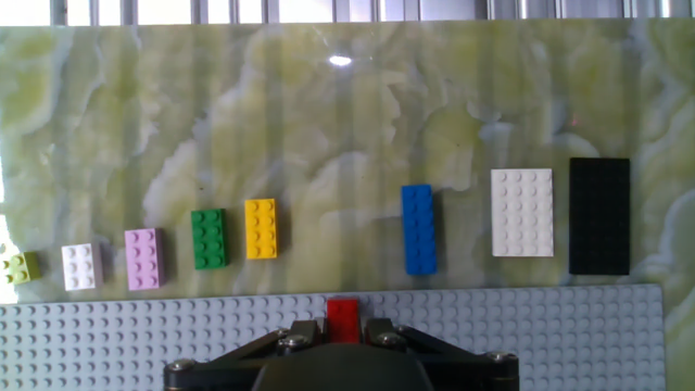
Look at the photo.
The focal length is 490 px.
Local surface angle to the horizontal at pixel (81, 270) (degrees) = 3
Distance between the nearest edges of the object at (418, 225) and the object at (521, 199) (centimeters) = 3.2
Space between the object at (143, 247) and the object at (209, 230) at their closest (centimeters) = 1.6
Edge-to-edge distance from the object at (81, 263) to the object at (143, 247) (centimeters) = 1.8
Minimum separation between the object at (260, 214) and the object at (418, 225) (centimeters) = 6.8
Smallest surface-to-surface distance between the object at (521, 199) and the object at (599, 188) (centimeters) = 1.0
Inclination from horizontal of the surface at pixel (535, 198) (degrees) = 2
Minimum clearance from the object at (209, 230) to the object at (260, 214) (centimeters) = 1.0
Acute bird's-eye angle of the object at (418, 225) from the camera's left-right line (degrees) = 86
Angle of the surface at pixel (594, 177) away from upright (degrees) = 89
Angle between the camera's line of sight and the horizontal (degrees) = 89
